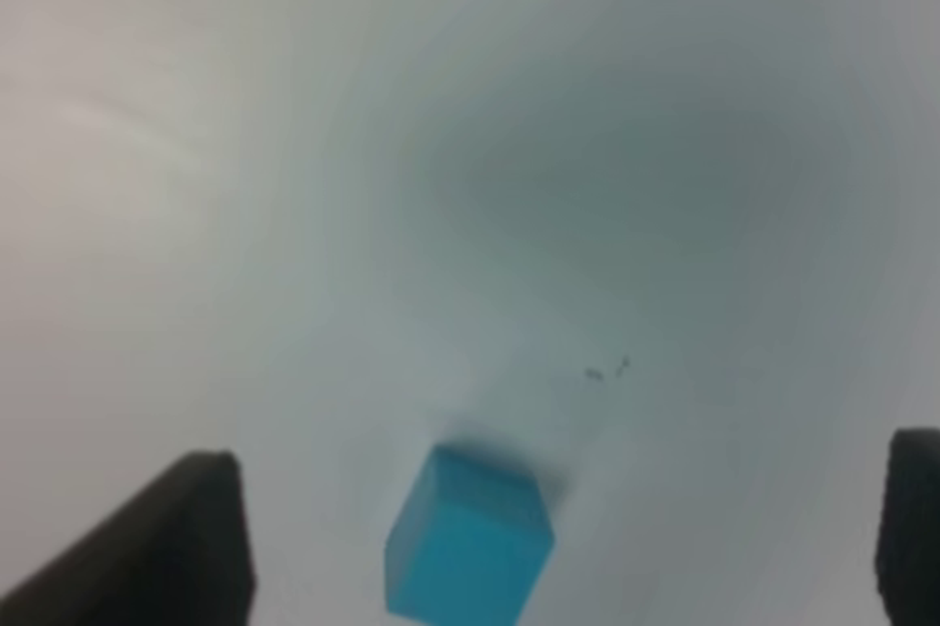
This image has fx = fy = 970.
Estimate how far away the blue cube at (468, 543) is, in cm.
32.5
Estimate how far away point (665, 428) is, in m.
0.342
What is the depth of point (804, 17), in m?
0.317
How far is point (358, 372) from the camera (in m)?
0.321
